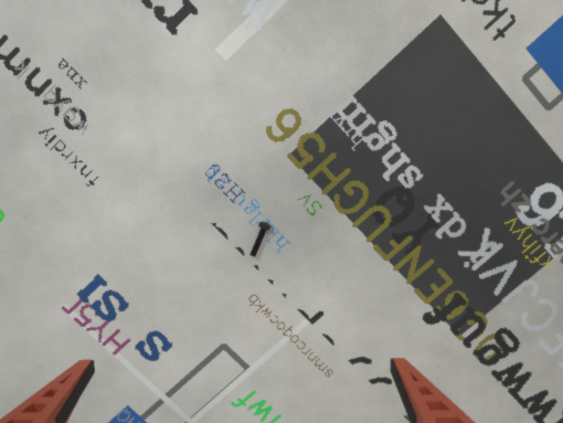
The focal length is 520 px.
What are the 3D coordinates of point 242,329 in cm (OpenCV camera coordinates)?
(-2.4, 7.2, 32.4)

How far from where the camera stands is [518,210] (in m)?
0.313

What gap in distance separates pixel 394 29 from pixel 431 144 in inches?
2.68

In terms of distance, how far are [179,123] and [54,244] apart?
103mm

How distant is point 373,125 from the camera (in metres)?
0.296

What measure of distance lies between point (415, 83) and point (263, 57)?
0.285 ft

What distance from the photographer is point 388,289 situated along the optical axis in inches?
12.66

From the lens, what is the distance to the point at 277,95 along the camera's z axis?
290 millimetres

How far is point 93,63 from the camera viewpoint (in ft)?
0.921

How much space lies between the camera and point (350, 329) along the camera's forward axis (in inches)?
12.87

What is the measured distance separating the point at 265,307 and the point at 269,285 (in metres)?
0.014

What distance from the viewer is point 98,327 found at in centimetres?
31.9

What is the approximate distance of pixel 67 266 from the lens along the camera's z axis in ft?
1.013

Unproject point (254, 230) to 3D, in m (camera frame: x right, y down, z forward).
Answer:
(-0.016, 0.011, 0.308)
